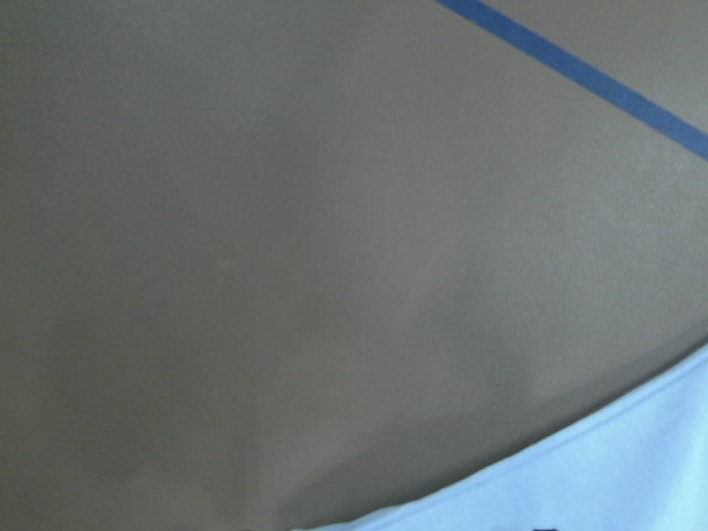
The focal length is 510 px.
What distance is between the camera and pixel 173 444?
171 mm

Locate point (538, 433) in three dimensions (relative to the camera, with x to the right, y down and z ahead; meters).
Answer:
(0.064, 0.057, 0.179)

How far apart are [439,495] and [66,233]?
15.5cm

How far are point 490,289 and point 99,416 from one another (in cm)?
14.1

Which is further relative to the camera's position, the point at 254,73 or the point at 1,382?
the point at 254,73

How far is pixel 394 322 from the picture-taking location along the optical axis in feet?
0.597

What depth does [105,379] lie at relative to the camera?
0.173 meters

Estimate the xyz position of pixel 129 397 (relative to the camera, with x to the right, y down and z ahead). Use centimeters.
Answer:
(-7.5, 4.3, 17.2)

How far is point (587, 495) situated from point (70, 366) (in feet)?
0.588

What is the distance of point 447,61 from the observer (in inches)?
7.84

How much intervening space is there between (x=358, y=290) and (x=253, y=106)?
7.9cm

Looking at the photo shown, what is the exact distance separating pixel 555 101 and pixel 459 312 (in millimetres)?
91

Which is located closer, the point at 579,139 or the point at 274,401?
the point at 274,401

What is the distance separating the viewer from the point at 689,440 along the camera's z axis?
0.178m

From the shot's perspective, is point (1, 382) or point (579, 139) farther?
point (579, 139)

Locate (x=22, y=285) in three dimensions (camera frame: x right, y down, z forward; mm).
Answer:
(-114, 6, 176)

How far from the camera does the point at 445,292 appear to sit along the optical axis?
185mm

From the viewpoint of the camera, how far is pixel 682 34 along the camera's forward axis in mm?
207

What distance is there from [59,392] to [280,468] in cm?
7.8

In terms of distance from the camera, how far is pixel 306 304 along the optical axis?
7.13 inches

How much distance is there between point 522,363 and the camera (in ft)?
0.598
